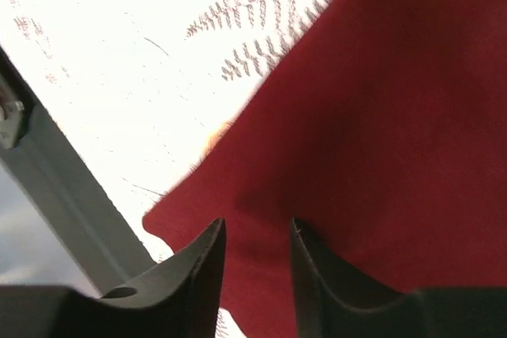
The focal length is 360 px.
* **the maroon cloth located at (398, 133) offset left or right of the fingertips:** Right 0.045 m.
* **the maroon cloth z-depth:** 0.111 m.
